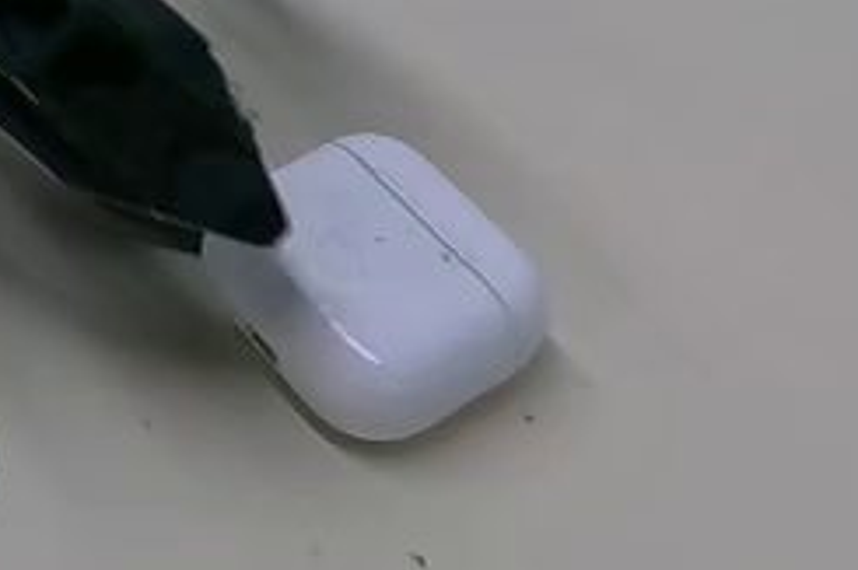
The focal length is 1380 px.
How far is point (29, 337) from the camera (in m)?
0.236
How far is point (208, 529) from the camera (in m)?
0.212
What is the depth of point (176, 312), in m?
0.242
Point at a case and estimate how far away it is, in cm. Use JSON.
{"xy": [390, 291], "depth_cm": 22.3}
